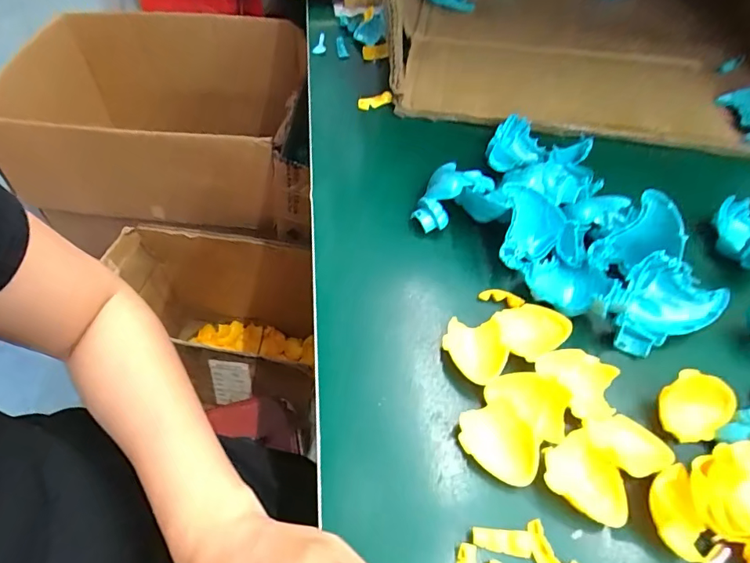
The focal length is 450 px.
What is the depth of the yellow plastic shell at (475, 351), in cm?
29.0
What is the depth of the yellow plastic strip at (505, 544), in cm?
23.4
